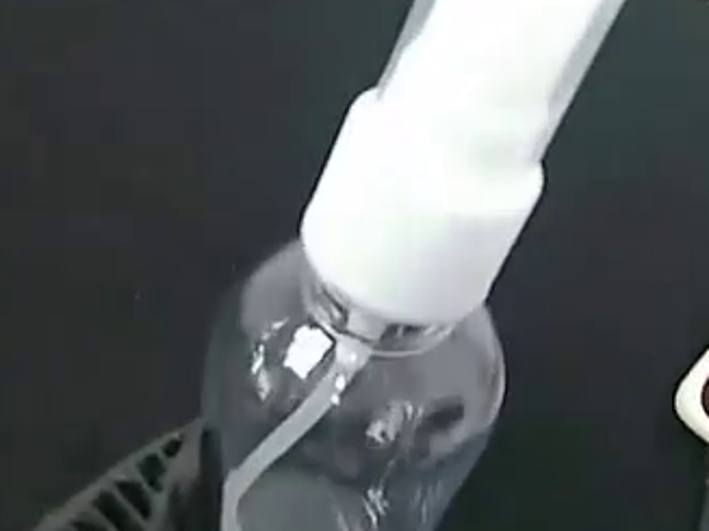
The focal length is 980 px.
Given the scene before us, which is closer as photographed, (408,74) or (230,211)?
(408,74)

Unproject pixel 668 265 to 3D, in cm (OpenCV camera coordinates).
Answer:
(8.2, 0.0, 26.1)

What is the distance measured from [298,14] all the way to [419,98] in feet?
0.661

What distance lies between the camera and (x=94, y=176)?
24.3cm

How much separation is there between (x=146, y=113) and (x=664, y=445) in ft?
0.499

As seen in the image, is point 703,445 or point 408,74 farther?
point 703,445

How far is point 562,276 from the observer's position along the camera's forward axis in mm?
251

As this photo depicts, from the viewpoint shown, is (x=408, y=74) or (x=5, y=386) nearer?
(x=408, y=74)

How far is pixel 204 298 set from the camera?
0.747 ft

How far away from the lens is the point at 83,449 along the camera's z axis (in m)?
0.202

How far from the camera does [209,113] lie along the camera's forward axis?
0.261m

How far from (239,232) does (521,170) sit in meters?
0.146

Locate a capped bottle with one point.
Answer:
(367, 425)

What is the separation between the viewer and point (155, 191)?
0.799 feet

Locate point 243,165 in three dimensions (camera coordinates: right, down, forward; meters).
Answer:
(-0.028, -0.026, 0.253)

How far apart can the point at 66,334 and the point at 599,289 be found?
0.131 meters

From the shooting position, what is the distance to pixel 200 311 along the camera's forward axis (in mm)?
225

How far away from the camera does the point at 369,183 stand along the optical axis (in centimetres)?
10.3
